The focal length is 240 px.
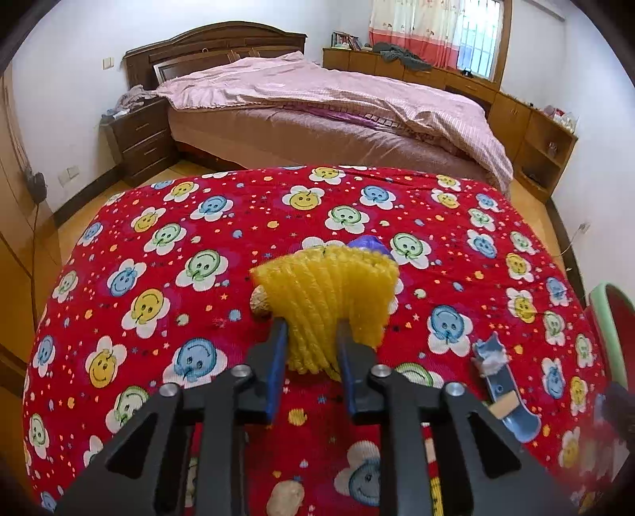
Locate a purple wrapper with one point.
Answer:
[369,242]

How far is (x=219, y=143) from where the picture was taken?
110.0 cm

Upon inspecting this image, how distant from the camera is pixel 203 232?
19.1 cm

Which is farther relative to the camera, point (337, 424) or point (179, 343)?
point (179, 343)

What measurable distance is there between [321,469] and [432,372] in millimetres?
82

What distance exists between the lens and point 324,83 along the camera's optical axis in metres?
1.103

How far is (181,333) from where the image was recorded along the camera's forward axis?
131 mm

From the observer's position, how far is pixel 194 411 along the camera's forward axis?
62 millimetres

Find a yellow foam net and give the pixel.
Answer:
(329, 286)

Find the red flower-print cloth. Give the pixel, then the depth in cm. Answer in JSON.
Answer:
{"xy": [158, 278], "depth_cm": 15.7}

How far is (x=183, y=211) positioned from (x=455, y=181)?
33.0cm

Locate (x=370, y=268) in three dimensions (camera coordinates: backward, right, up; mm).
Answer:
(-118, 27, -3)

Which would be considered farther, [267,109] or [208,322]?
[267,109]

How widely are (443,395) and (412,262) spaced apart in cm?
12.4

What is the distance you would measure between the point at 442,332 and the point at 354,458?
9.3 cm

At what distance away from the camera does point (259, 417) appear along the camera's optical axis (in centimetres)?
6.5

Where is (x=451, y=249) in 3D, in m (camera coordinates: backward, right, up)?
(-0.188, 0.118, 0.011)

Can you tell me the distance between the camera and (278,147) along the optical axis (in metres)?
0.916

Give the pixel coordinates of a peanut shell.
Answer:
(260, 304)

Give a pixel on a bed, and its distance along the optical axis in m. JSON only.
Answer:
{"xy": [317, 119], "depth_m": 0.783}

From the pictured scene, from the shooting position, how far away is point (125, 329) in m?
0.126

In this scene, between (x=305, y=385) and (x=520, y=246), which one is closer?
(x=305, y=385)
